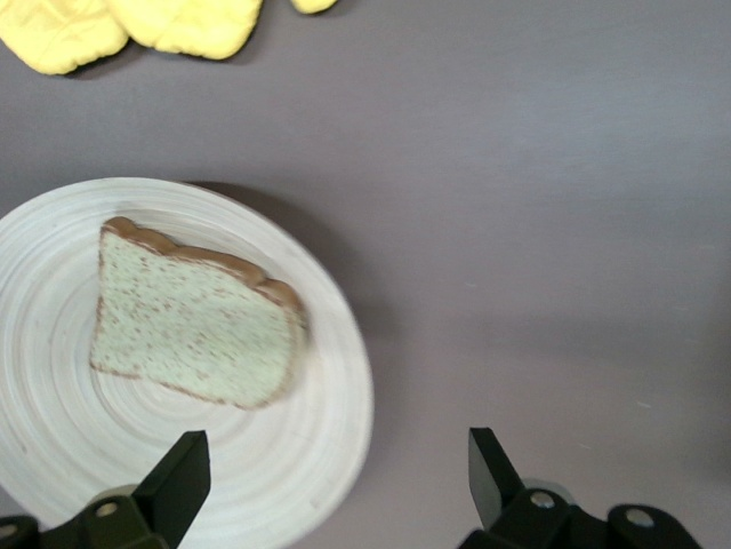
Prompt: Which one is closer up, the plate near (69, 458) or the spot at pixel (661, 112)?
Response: spot at pixel (661, 112)

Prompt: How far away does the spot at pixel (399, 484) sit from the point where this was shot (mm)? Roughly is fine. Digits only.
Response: 368

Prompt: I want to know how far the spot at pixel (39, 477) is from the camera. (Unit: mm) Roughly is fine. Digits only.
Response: 335

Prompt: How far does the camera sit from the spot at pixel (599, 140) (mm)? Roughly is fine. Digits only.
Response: 294

